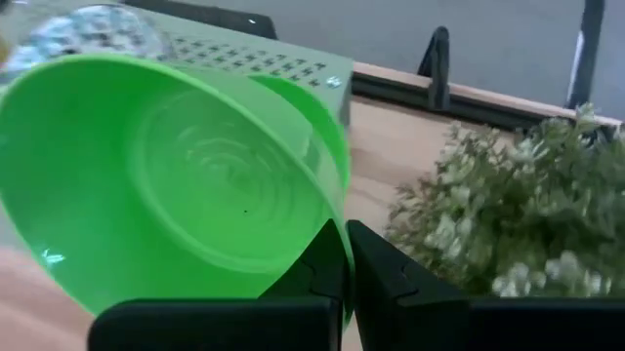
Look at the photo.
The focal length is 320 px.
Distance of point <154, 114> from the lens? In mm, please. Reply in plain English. From the lens, point <154, 114> is about 116 millimetres away.
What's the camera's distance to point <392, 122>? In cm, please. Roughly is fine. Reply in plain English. In camera coordinates, point <392, 122> has a depth of 36 centimetres.
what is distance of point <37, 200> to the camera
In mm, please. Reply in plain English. The estimated depth of point <37, 200> from the camera is 112 millimetres.
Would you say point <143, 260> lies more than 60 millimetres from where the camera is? yes
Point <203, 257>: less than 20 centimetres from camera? yes
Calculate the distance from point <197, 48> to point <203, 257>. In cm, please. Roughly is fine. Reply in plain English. Straight-line distance, point <197, 48> to point <203, 257>: 19 centimetres.
